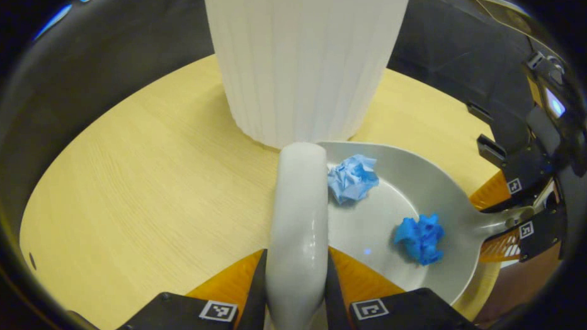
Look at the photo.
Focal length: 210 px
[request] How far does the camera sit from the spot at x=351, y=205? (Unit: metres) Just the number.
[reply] 0.206
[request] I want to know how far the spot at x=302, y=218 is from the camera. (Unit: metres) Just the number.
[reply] 0.123
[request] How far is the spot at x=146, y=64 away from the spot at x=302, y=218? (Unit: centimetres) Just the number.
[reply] 47.7
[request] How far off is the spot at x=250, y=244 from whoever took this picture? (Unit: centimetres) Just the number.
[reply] 18.8
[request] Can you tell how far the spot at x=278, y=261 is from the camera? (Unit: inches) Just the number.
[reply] 4.3
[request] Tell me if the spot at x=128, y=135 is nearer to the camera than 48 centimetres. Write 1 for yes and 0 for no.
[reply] 1
